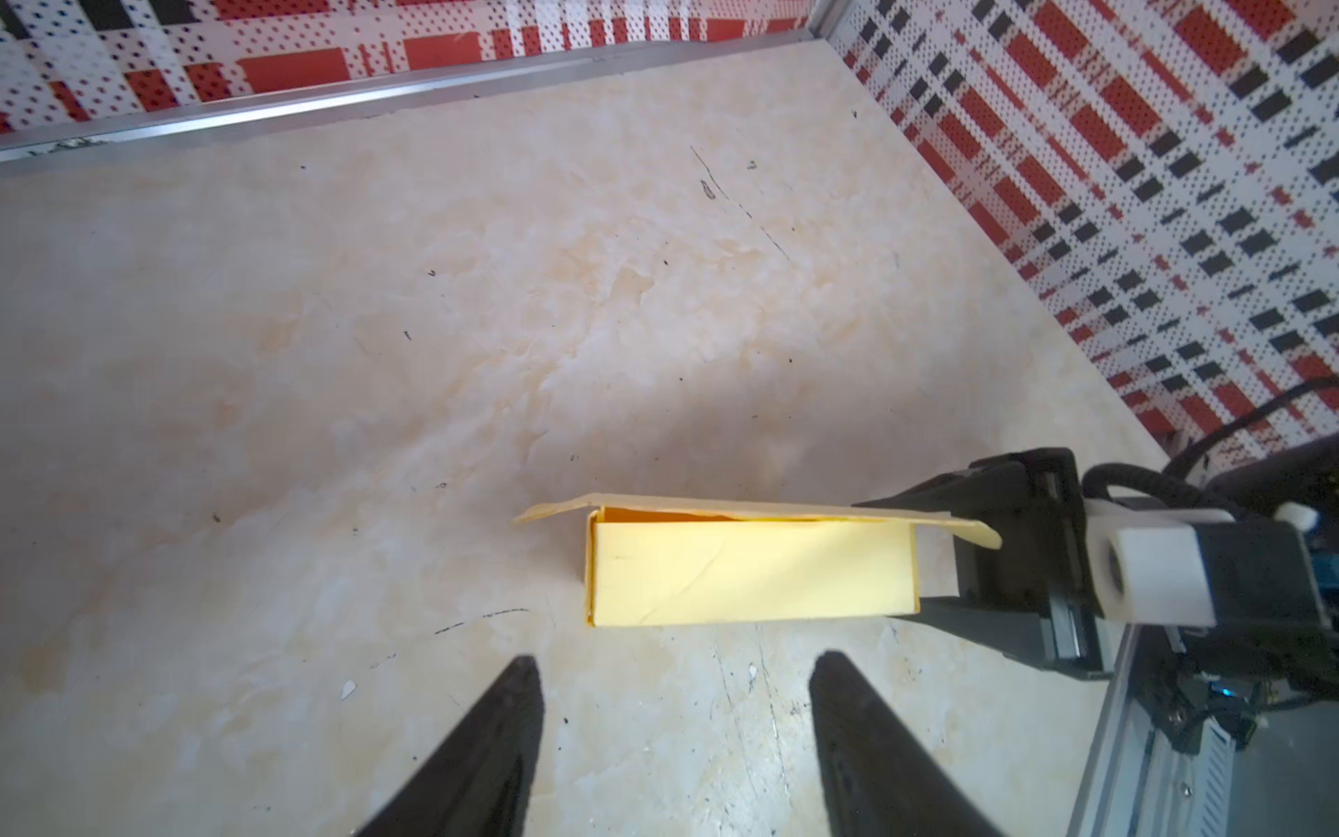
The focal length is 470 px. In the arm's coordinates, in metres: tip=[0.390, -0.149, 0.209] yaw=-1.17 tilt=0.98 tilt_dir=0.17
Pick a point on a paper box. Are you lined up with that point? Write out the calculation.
Paper box: at (685, 562)
Spot straight below the gripper: (561, 680)
Gap right in the picture ~ 0.032 m
Gap up in the picture ~ 0.041 m
Picture right, in the arm's axes = (cos(yaw), sin(yaw)) = (cos(-1.17), sin(-1.17)) = (0.390, -0.921)
Picture up, in the arm's axes = (-sin(yaw), cos(yaw)) = (0.921, 0.390)
Move = gap right * picture right + gap up * picture up = 0.032 * (0.390, -0.921) + 0.041 * (0.921, 0.390) = (0.050, -0.013) m
New position = tip + move = (0.390, -0.149) + (0.050, -0.013) = (0.440, -0.162) m
Length of the move = sqrt(0.050**2 + (-0.013)**2) = 0.052 m
Lined up (within 0.02 m)? 0.052 >= 0.02, so no
